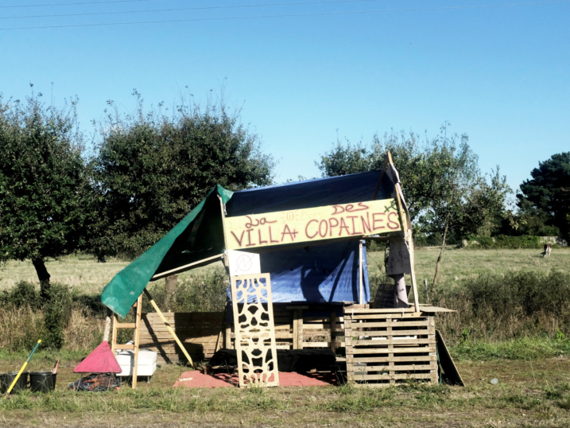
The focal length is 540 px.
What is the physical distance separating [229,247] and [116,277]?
1.75 meters

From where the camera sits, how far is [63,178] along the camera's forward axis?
39.0ft

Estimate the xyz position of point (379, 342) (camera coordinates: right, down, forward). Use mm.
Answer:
(1348, 1830, 7669)

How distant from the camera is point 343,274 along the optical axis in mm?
10858

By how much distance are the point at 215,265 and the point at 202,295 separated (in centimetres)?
1454

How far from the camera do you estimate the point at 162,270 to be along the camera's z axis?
9410mm

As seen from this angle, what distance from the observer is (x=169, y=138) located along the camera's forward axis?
43.3ft

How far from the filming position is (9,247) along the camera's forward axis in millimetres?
11091

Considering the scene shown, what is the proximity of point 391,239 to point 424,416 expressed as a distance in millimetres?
3414

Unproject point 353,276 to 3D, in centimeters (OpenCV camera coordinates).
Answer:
(138, 126, 1087)

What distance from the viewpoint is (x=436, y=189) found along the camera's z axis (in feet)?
46.8

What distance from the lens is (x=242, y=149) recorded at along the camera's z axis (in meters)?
13.4

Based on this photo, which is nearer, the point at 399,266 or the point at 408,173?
the point at 399,266

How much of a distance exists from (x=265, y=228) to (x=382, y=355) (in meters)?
2.57

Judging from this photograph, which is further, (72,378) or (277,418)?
(72,378)

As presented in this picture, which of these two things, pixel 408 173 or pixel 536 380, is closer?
pixel 536 380

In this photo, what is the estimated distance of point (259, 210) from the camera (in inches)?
396

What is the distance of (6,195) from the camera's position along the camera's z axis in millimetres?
11338

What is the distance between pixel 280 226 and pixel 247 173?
5.30 meters

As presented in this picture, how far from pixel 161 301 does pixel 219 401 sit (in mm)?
6758

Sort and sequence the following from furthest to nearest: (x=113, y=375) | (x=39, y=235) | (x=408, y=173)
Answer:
(x=408, y=173) → (x=39, y=235) → (x=113, y=375)

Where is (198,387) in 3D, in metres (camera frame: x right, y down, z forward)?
(-1.26, 2.52, 7.79)

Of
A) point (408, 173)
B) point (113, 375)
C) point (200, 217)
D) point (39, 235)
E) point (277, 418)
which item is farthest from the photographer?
point (408, 173)
